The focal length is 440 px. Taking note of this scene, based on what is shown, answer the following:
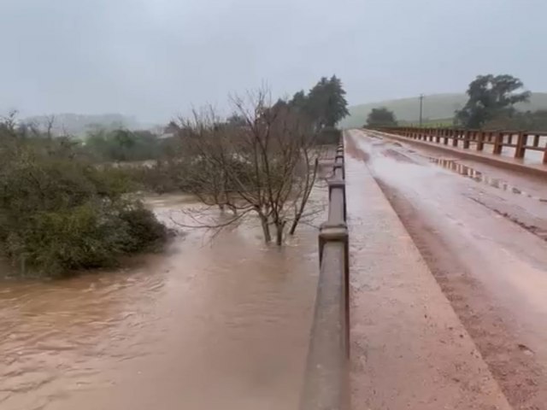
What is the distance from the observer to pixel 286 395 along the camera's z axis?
6727 millimetres

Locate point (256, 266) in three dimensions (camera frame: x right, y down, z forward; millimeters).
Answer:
(-532, 1951, 14094)

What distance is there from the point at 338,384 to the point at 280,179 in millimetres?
15081

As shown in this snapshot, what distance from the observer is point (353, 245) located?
17.3 ft

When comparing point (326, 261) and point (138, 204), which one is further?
point (138, 204)

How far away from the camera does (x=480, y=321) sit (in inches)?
129

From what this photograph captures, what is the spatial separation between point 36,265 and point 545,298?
1438cm

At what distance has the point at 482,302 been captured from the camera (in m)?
3.61

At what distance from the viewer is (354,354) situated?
2.84 m

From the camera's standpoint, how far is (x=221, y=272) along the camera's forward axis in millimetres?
13789

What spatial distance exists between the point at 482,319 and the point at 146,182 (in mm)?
30980

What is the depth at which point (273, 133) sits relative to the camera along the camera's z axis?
1655cm

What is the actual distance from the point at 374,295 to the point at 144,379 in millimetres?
5631

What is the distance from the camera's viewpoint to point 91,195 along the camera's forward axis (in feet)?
53.0

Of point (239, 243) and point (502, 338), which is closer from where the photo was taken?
point (502, 338)

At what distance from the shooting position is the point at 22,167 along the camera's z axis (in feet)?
49.6

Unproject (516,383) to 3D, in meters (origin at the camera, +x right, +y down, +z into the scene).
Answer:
(1.38, 1.02, 2.50)

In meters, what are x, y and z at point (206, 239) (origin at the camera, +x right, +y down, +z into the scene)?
(-2.71, 1.40, 17.86)

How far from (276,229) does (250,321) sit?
700 cm

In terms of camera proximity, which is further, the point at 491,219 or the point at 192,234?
the point at 192,234

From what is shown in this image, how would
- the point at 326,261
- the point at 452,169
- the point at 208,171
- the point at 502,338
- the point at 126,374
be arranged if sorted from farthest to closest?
the point at 208,171 → the point at 452,169 → the point at 126,374 → the point at 502,338 → the point at 326,261

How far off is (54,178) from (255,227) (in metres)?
8.18

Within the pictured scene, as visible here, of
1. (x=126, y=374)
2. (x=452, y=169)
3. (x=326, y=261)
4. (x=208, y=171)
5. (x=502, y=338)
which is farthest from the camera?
(x=208, y=171)
